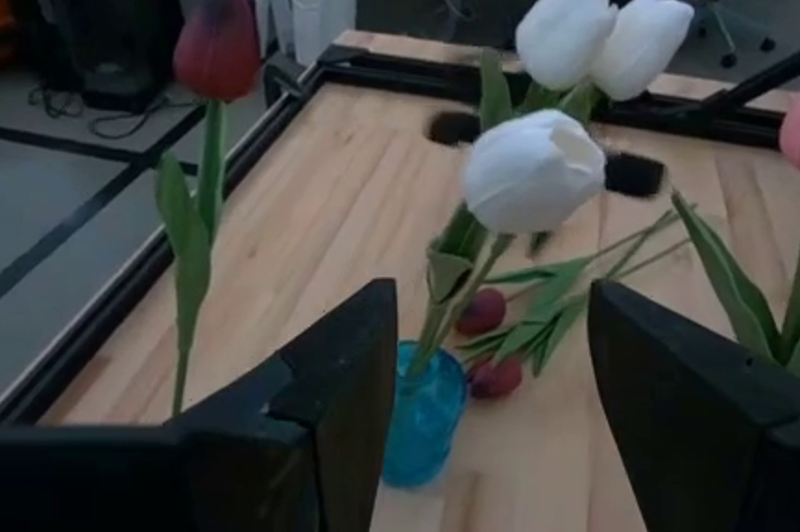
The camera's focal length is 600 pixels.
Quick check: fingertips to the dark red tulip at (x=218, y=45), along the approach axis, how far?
13.4 centimetres along the approach axis.
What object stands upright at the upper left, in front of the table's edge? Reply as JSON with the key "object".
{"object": "dark red tulip"}
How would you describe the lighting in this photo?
Dim and rather flat
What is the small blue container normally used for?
It is normally used to hold cut flowers or a drink.
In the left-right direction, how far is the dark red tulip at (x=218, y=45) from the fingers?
Close to 9.7 centimetres left.
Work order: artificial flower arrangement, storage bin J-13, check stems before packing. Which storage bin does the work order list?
Bin J-13
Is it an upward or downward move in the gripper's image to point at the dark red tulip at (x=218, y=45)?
Up, toward the dark red tulip at (x=218, y=45).
